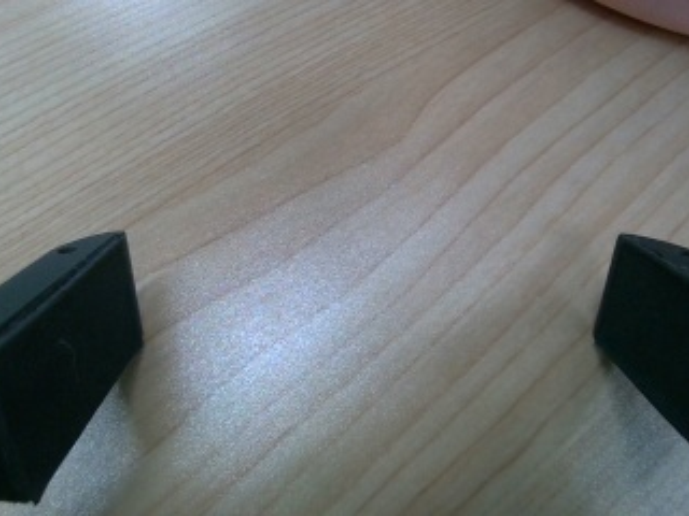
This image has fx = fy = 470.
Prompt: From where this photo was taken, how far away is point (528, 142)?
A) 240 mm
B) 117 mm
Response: B)

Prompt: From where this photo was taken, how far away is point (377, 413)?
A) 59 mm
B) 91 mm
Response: B)

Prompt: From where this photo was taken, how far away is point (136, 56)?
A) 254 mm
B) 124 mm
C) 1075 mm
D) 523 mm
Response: B)

